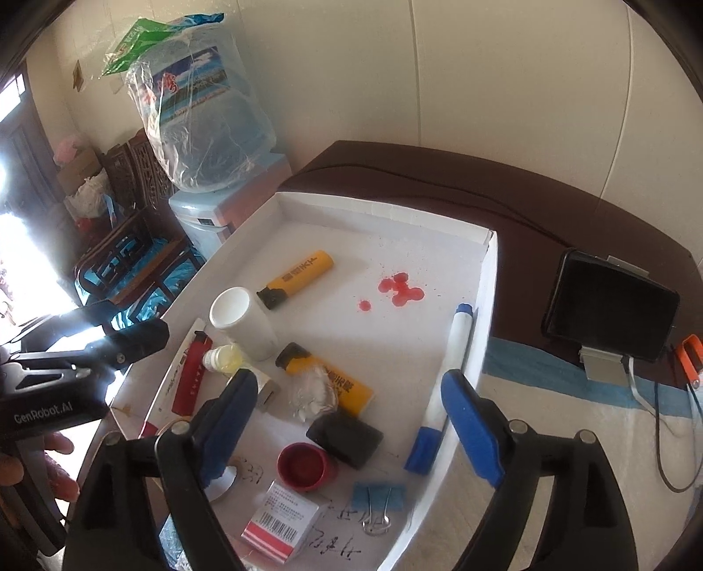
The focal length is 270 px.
distance from the black block at pixel column 345, row 434 to the white bottle at pixel column 246, row 323 is roughly 4 inches
The distance from the camera to the surface at column 388, row 326 is 9 inches.
From the lens, the white tray at pixel column 281, row 206 is about 12 inches away.
The red cap at pixel column 303, row 465 has a depth from the camera of 5 inches.
The Euclidean distance from the surface at column 501, row 246 to the binder clip at pixel column 377, row 501 measures 10 inches.
